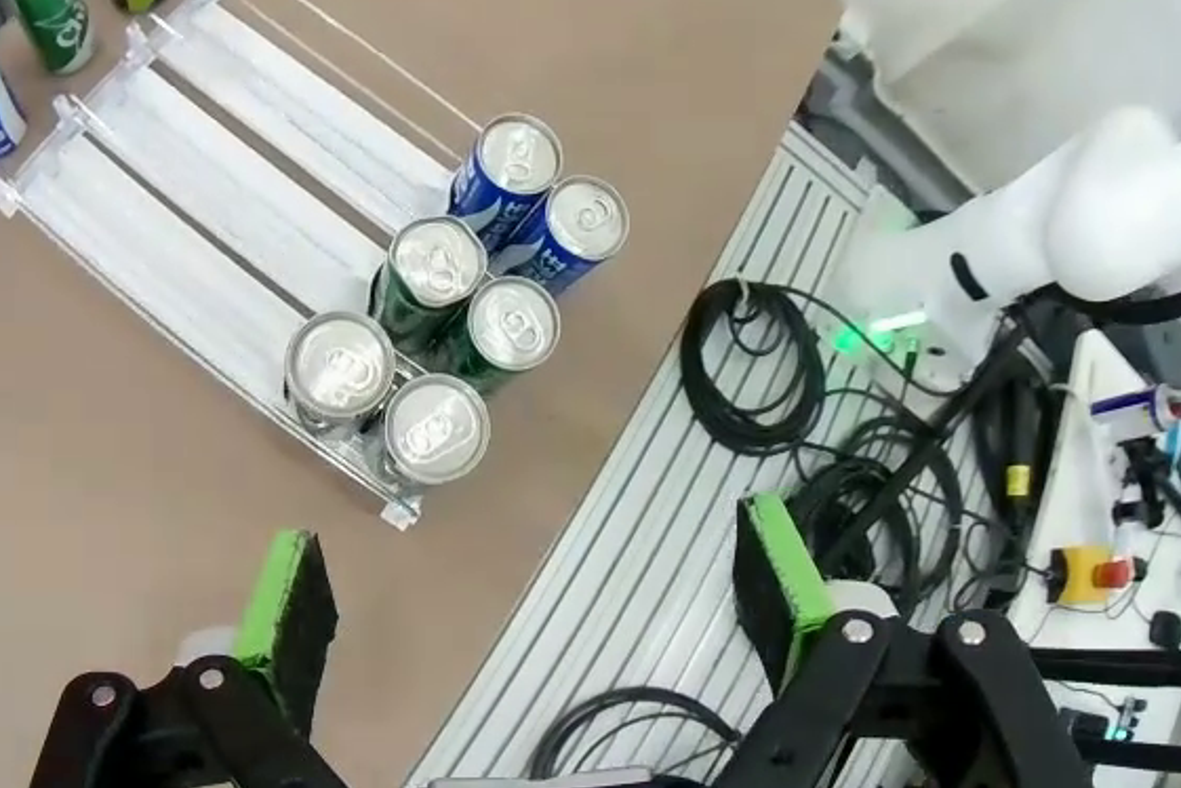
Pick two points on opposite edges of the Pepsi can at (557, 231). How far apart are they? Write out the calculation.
Physical size ≈ 4.7 cm
Opposite edges: (534, 210), (594, 266)
Size in the image = √((594 − 534)² + (266 − 210)²) = 82 px
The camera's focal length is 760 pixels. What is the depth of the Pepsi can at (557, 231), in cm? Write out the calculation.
Distance from the camera = focal length × physical size / size in the image = 760 × 4.7 / 82 = 43.6 cm
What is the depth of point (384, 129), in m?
0.555
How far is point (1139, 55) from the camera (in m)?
1.271
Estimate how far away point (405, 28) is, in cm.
59.1
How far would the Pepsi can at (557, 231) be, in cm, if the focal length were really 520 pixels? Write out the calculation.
Distance from the camera = focal length × physical size / size in the image = 520 × 4.7 / 82 = 29.8 cm
